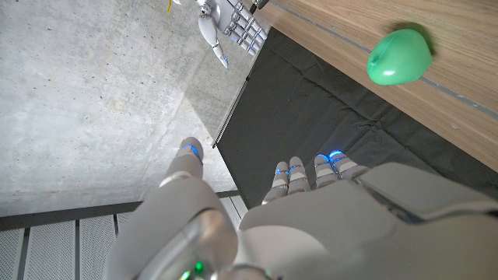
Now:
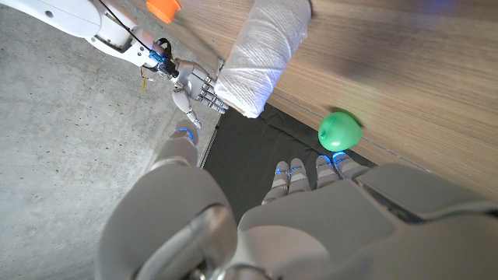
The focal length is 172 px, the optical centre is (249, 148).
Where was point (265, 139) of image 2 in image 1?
[298, 94]
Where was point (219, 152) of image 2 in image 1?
[247, 105]
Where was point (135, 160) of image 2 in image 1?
[167, 100]
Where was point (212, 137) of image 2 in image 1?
[242, 88]
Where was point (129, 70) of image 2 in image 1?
out of view
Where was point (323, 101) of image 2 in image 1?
[385, 16]
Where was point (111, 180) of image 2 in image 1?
[146, 116]
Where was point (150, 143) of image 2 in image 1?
[181, 84]
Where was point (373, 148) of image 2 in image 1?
[437, 99]
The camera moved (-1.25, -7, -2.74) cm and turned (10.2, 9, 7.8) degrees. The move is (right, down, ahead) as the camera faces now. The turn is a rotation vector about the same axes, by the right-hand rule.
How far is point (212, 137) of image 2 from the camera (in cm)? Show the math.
In image 1: (242, 88)
Lens distortion: small, but non-square pixels can throw off triangulation
Depth by eye ≈ 127.9 cm
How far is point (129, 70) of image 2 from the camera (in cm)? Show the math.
In image 1: out of view, so can't triangulate
Depth by eye ≈ 76.0 cm
